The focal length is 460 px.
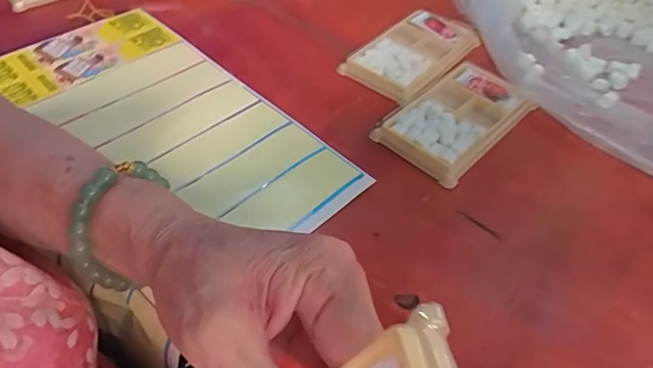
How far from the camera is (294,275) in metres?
0.167

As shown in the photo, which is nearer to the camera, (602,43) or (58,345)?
(58,345)

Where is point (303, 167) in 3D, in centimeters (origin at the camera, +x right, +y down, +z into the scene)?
(-2.1, -1.5, 42.9)

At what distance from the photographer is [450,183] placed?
13.60 inches

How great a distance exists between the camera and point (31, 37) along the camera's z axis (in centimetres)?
47.3

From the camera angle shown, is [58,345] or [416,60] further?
[416,60]

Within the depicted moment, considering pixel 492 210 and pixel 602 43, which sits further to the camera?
pixel 602 43

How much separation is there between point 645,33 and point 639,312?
368 millimetres

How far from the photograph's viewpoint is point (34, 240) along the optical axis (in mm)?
260

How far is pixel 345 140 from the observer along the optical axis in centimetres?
37.2

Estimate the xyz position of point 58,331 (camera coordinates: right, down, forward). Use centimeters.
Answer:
(-14.4, 8.0, 25.7)

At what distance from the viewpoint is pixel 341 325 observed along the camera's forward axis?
160 mm

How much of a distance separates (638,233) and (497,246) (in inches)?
3.92

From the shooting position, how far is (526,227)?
0.325 meters

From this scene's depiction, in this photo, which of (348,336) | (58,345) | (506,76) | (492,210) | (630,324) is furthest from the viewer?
(506,76)

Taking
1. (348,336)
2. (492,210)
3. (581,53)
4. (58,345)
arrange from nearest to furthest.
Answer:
(348,336) < (58,345) < (492,210) < (581,53)

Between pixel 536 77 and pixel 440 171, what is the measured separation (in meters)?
0.153

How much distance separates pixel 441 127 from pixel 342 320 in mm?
249

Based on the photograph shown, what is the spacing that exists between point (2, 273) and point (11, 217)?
38 millimetres

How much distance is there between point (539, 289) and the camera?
29.2 cm

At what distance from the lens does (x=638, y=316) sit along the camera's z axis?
283 mm

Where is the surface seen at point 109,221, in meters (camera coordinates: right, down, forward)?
(-0.099, 0.017, 0.217)

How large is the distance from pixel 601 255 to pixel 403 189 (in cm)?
14.1
